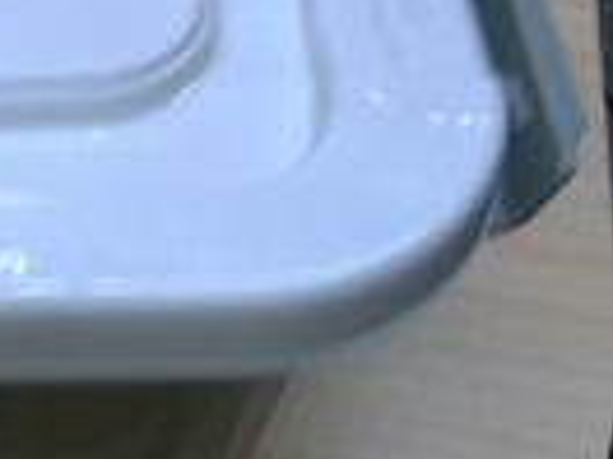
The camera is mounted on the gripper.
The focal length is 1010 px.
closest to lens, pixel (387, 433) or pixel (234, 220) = Pixel (234, 220).
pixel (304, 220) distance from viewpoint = 14.6cm.
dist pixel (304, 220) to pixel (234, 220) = 1.0cm.
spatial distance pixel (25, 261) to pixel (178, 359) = 2.5cm.
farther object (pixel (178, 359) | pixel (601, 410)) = Pixel (601, 410).
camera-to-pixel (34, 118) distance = 15.4cm.
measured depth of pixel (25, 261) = 13.5cm.
